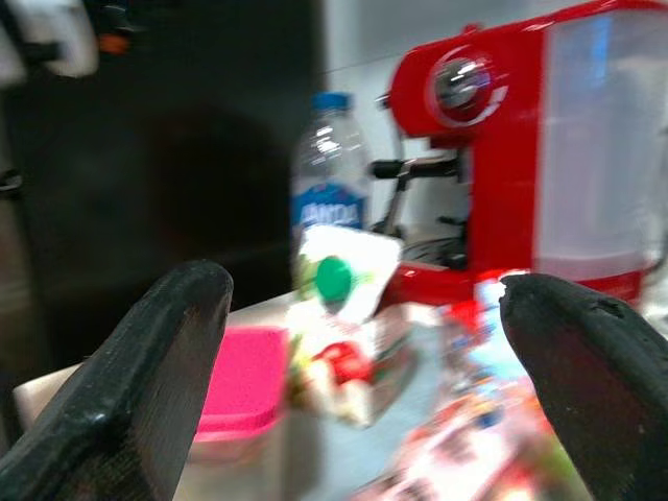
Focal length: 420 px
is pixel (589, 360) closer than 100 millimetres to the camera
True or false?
True.
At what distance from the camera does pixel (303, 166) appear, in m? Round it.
0.34 metres.
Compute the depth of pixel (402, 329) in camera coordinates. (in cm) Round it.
28 centimetres.
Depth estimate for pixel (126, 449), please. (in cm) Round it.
6 centimetres.
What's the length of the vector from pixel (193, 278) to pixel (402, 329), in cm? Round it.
22 centimetres.
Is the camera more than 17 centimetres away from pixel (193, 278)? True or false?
False.
